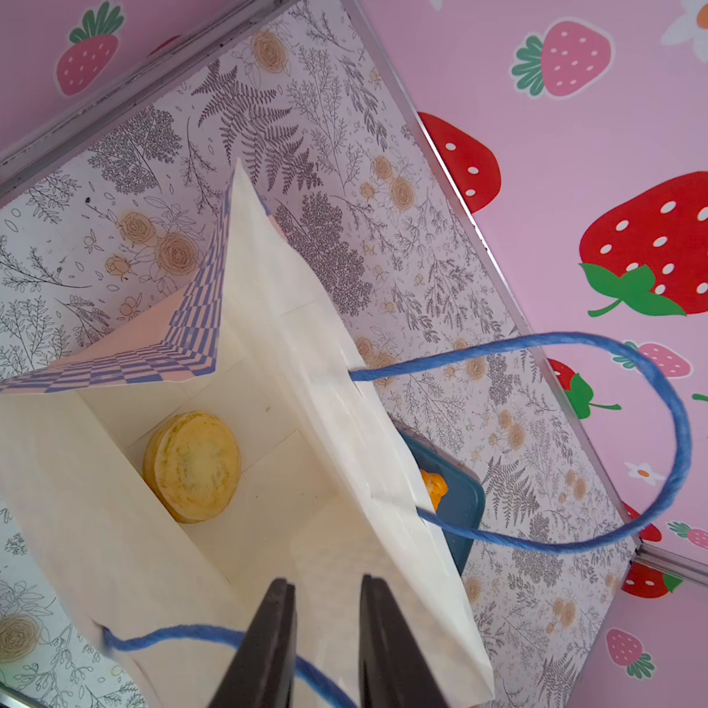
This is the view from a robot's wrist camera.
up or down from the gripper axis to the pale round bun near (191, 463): down
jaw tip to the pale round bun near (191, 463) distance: 0.28m
